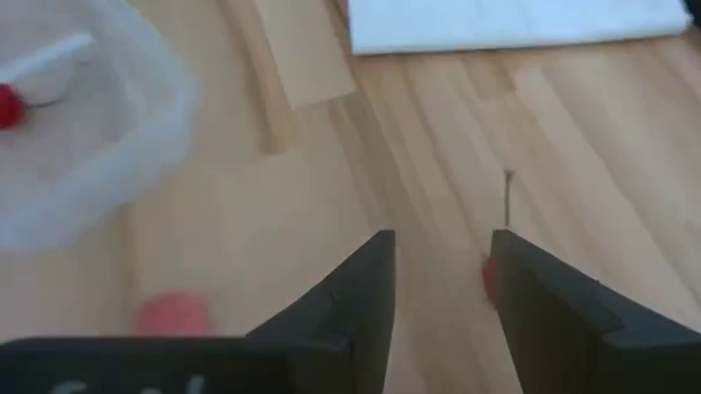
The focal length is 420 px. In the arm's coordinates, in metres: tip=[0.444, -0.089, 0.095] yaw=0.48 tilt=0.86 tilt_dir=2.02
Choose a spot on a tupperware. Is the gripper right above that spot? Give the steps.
Tupperware: pixel (73, 129)
Going straight down, the gripper lands at: (422, 314)
Error right in the picture ≈ -0.194 m
Error up in the picture ≈ 0.095 m
Picture right, in the arm's axes = (cos(yaw), sin(yaw)) = (cos(0.48), sin(0.48)) = (0.887, 0.462)
Picture up, in the arm's axes = (-sin(yaw), cos(yaw)) = (-0.462, 0.887)
Move = error right × picture right + error up × picture up = -0.194 × (0.887, 0.462) + 0.095 × (-0.462, 0.887) = (-0.216, -0.005) m
Goal = tip + move = (0.444, -0.089) + (-0.216, -0.005) = (0.228, -0.094) m
Length of the move = √((-0.216)² + (-0.005)²) = 0.216 m
Lined up (within 0.02 m)? 0.216 ≥ 0.02, so no
